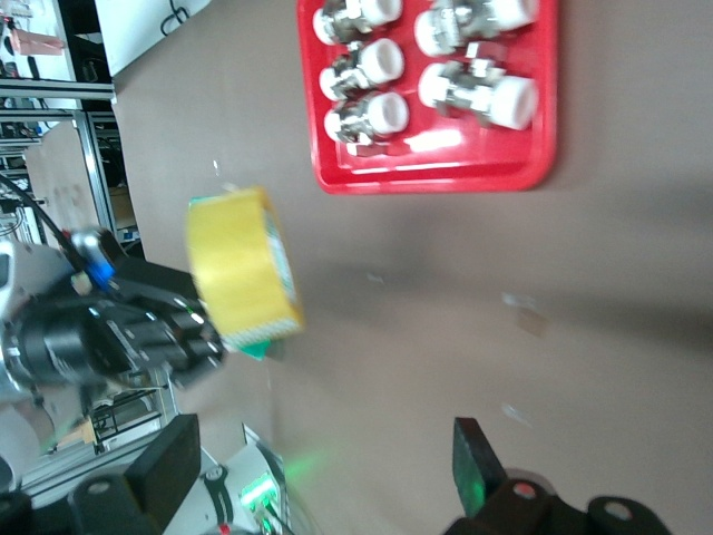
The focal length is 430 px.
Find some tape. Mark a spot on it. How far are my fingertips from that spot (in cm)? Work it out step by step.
Where the fingertips would meet: at (330, 426), depth ≈ 16.4 cm
Tape: at (240, 275), depth ≈ 28.0 cm
Ahead = object depth - fingertip depth = 28.0 - 16.4 = 11.6 cm
Right of the fingertips ≈ -6.7 cm
Down from the fingertips ≈ -5.5 cm
Total distance = √(ahead² + right² + down²) = √(11.6² + (-6.7)² + (-5.5)²) = 14.5 cm
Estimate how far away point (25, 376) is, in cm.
35.4
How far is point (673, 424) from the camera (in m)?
0.352
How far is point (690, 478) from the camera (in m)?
0.353
